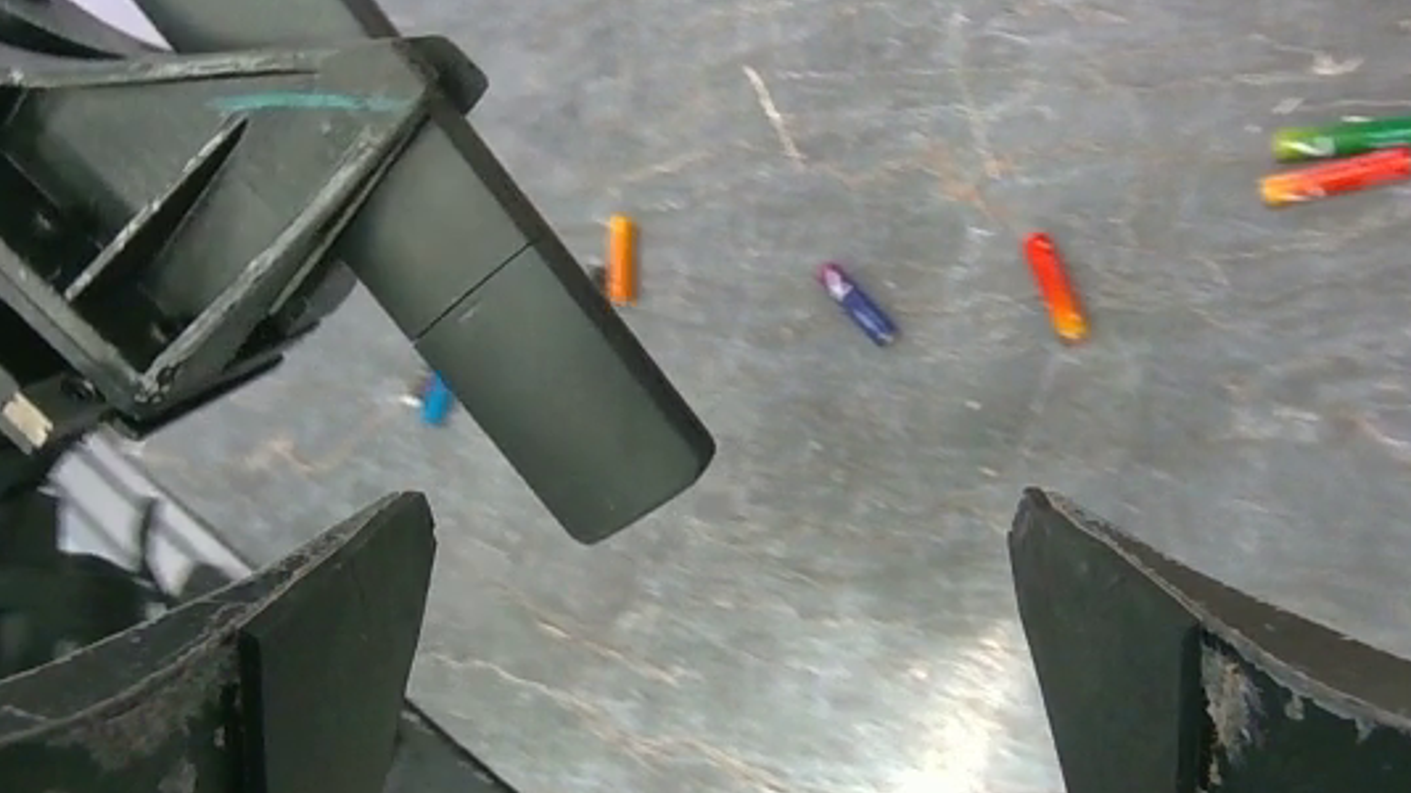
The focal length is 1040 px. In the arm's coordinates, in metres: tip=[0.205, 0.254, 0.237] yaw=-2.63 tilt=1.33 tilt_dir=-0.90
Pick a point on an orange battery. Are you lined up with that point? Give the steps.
Orange battery: pixel (1391, 165)
Spot straight below the gripper: (1098, 682)
Error right in the picture ≈ 0.114 m
Error up in the picture ≈ 0.147 m
Picture right, in the arm's axes = (cos(yaw), sin(yaw)) = (cos(-2.63), sin(-2.63)) = (-0.872, -0.490)
Picture up, in the arm's axes = (-sin(yaw), cos(yaw)) = (0.490, -0.872)
Move = error right × picture right + error up × picture up = 0.114 × (-0.872, -0.490) + 0.147 × (0.490, -0.872) = (-0.027, -0.184) m
Target = tip + move = (0.205, 0.254) + (-0.027, -0.184) = (0.178, 0.070) m
Length of the move = √((-0.027)² + (-0.184)²) = 0.186 m
Lined up (within 0.02 m)? 0.186 ≥ 0.02, so no
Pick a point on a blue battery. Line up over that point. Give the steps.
Blue battery: pixel (833, 278)
Spot straight below the gripper: (1098, 682)
Error right in the picture ≈ -0.077 m
Error up in the picture ≈ 0.161 m
Picture right, in the arm's axes = (cos(yaw), sin(yaw)) = (cos(-2.63), sin(-2.63)) = (-0.872, -0.490)
Picture up, in the arm's axes = (-sin(yaw), cos(yaw)) = (0.490, -0.872)
Move = error right × picture right + error up × picture up = -0.077 × (-0.872, -0.490) + 0.161 × (0.490, -0.872) = (0.146, -0.103) m
Target = tip + move = (0.205, 0.254) + (0.146, -0.103) = (0.351, 0.151) m
Length of the move = √(0.146² + (-0.103)²) = 0.179 m
Lined up already (within 0.02 m)? 0.179 ≥ 0.02, so no
